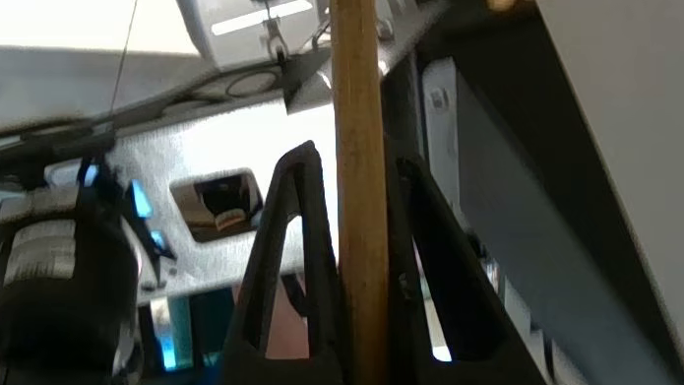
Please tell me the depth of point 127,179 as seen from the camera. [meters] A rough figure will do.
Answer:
It's 0.34 meters away.
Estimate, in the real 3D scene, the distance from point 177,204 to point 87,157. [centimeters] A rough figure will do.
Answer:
Around 6 centimeters.
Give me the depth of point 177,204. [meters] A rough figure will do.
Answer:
Approximately 0.35 meters.
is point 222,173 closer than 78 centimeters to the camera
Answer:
Yes.
